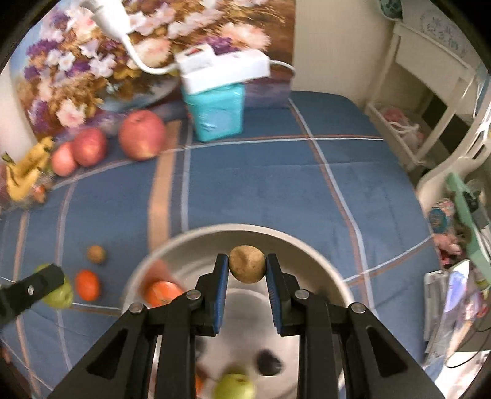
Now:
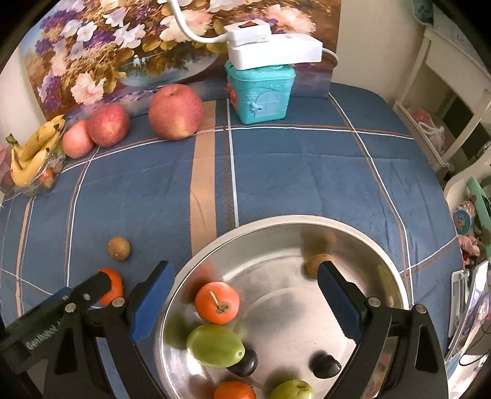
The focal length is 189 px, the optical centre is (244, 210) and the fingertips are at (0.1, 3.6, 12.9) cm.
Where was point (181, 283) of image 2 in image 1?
[134, 281]
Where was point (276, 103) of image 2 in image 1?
[228, 121]
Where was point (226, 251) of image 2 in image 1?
[170, 256]
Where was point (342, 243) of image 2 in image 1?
[275, 248]
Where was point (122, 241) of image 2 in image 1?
[99, 249]
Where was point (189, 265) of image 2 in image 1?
[139, 267]
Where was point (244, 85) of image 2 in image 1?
[195, 108]
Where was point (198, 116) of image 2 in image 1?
[159, 138]
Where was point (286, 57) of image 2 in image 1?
[232, 77]
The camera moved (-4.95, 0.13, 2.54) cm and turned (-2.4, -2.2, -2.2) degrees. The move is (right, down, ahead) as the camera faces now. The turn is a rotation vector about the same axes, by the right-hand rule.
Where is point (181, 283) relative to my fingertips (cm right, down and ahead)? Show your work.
Same point in image 1: (134, 281)
Lens distortion: too large to triangulate
Estimated depth ≈ 13.1 cm
Right of the camera ≈ -4.8 cm
Down from the camera ≈ 5.5 cm
Offset = (right, down, depth) − fingertips = (-4.8, 5.5, 13.1) − (0.1, 3.6, 12.9) = (-4.9, 1.9, 0.2) cm
Between the fingers? no
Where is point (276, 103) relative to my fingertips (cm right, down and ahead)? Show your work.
Same point in image 1: (228, 121)
Lens distortion: too large to triangulate
Estimated depth ≈ 21.6 cm
Right of the camera ≈ 4.1 cm
Down from the camera ≈ -13.9 cm
Offset = (right, down, depth) − fingertips = (4.1, -13.9, 21.6) − (0.1, 3.6, 12.9) = (4.0, -17.5, 8.7) cm
Between the fingers? no
